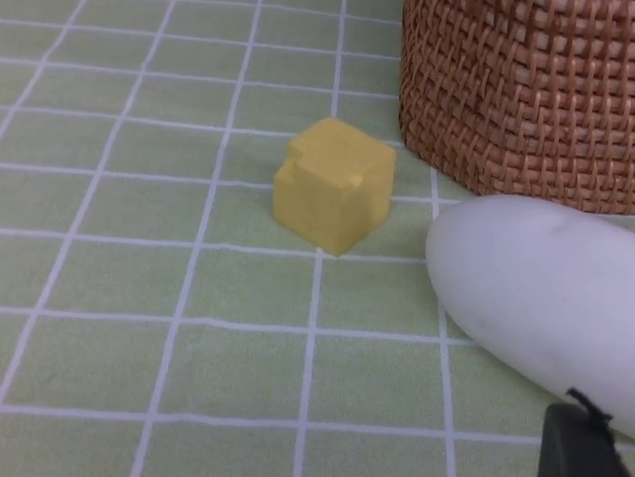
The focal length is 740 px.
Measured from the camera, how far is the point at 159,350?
0.829 ft

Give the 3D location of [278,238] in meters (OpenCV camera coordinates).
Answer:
(-0.015, 0.000, 0.295)

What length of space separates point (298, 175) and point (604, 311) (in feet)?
0.398

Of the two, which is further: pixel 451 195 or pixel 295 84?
pixel 295 84

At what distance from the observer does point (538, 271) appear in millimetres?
218

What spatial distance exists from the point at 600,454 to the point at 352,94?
0.981ft

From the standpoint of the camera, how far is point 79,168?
0.321 meters

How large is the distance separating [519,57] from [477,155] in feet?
0.156

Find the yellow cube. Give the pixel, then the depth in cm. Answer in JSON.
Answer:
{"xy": [334, 185], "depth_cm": 26.7}

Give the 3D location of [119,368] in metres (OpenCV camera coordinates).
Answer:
(-0.064, 0.042, 0.247)

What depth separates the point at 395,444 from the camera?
228mm

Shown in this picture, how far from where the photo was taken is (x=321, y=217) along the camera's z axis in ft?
0.922

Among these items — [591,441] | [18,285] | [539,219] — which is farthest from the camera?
[18,285]

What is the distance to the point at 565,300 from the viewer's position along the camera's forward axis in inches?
8.33

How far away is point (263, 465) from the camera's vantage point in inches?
8.77

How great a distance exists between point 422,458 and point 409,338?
4.7 cm

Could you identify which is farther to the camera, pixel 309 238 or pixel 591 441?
pixel 309 238

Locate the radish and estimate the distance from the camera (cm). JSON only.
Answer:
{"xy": [606, 325], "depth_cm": 20.5}

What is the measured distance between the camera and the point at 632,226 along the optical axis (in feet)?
1.006
